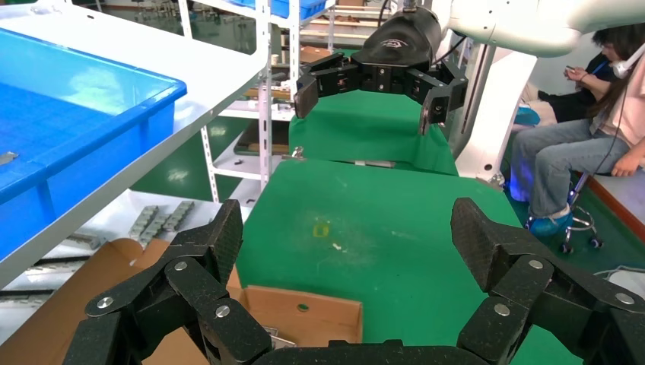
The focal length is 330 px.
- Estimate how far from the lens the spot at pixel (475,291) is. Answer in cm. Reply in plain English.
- The spot at pixel (475,291) lies at roughly 57.8 centimetres from the camera.
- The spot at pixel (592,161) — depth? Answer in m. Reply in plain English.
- The depth of the spot at pixel (592,161) is 1.674 metres.
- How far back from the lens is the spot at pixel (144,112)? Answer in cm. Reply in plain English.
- The spot at pixel (144,112) lies at roughly 33.7 centimetres from the camera.
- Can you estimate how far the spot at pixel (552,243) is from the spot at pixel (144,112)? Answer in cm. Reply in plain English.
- Taking depth into account, the spot at pixel (144,112) and the spot at pixel (552,243) are 235.0 centimetres apart.
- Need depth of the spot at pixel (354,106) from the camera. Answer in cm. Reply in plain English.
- Along the camera's viewing axis, the spot at pixel (354,106) is 136.8 centimetres out.
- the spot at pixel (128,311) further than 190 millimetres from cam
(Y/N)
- N
